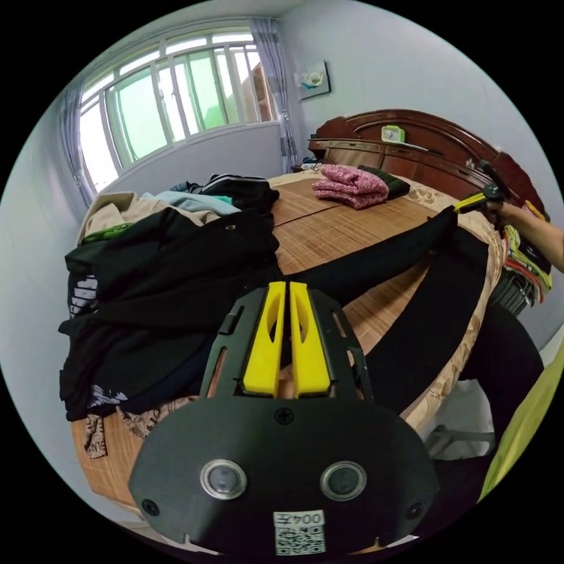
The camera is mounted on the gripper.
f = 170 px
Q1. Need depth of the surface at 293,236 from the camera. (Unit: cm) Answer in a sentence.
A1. The surface at 293,236 appears at a camera distance of 62 centimetres.

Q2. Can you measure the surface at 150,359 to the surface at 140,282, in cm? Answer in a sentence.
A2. Taking depth into account, the surface at 150,359 and the surface at 140,282 are 15 centimetres apart.

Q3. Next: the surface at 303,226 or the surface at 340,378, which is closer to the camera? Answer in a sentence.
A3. Out of the surface at 303,226 and the surface at 340,378, closest to the camera is the surface at 340,378.

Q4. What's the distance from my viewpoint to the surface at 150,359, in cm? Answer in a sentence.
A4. The camera sees the surface at 150,359 at a depth of 24 centimetres.

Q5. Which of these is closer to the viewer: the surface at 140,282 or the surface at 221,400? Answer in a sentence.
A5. Depth-wise, of the surface at 140,282 and the surface at 221,400, the nearer is the surface at 221,400.

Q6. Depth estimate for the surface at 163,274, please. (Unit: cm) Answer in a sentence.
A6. From where the picture was taken, the surface at 163,274 is about 27 centimetres away.

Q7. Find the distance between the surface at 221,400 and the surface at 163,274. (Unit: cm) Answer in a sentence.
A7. The surface at 163,274 lies at a distance from the surface at 221,400 of about 32 centimetres.

